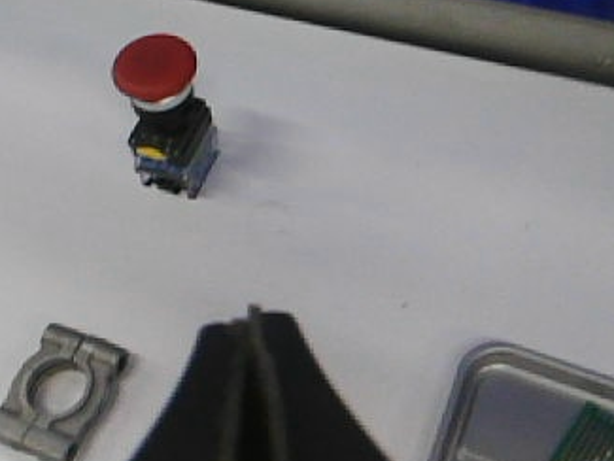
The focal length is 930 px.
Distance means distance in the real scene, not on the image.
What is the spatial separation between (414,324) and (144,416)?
0.120m

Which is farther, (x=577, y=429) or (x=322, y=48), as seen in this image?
(x=322, y=48)

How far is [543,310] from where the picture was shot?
409 mm

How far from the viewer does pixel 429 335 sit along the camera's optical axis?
1.332ft

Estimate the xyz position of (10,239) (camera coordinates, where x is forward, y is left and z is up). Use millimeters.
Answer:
(446, 144, -4)

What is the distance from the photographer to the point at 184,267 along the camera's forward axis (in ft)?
1.415

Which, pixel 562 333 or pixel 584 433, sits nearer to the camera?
pixel 584 433

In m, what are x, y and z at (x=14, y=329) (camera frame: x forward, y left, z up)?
(0.418, 0.132, -0.045)

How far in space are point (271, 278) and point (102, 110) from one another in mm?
142

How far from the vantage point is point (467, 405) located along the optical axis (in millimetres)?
383

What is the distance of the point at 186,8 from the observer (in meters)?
0.530

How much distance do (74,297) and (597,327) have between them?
0.227 meters

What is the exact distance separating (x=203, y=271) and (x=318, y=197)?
67mm

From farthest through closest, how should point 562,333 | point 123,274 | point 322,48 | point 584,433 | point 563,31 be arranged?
point 322,48 → point 563,31 → point 123,274 → point 562,333 → point 584,433

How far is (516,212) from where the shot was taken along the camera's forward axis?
43.8 cm

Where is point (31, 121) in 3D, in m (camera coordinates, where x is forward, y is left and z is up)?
(0.489, 0.148, 0.058)

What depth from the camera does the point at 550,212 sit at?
43.7 centimetres

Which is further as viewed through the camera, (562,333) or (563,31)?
(563,31)

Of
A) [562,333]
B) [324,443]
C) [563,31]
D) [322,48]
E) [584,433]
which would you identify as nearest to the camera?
[324,443]

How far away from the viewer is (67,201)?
1.500ft

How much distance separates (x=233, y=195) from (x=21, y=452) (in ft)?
0.495

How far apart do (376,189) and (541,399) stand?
12.2cm

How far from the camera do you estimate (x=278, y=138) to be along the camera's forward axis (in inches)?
18.57
